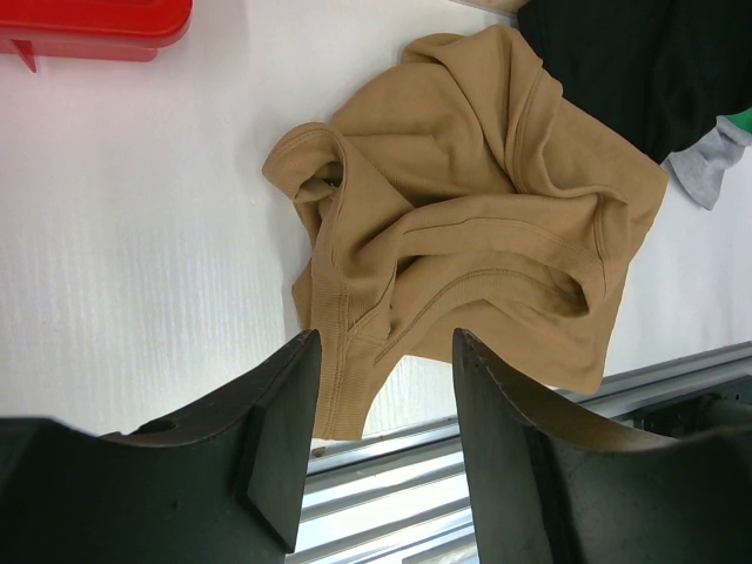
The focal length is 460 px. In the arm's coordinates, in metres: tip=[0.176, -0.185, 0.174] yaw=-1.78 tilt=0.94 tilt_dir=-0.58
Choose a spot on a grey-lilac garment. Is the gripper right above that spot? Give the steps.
Grey-lilac garment: pixel (700, 165)
Where the gripper would land: (278, 308)
Error right in the image ~ 0.388 m
Error up in the image ~ 0.122 m
Image right, in the arm's axes = (cos(yaw), sin(yaw)) = (cos(-1.78), sin(-1.78)) = (-0.208, -0.978)
Image up, in the arm's axes = (-sin(yaw), cos(yaw)) = (0.978, -0.208)
Move = error right * image right + error up * image up = 0.388 * (-0.208, -0.978) + 0.122 * (0.978, -0.208) = (0.039, -0.405) m
New position = tip + move = (0.176, -0.185) + (0.039, -0.405) = (0.215, -0.590) m
Distance to move = sqrt(0.039**2 + (-0.405)**2) = 0.407 m
Lined up (within 0.02 m)? 0.407 >= 0.02, so no
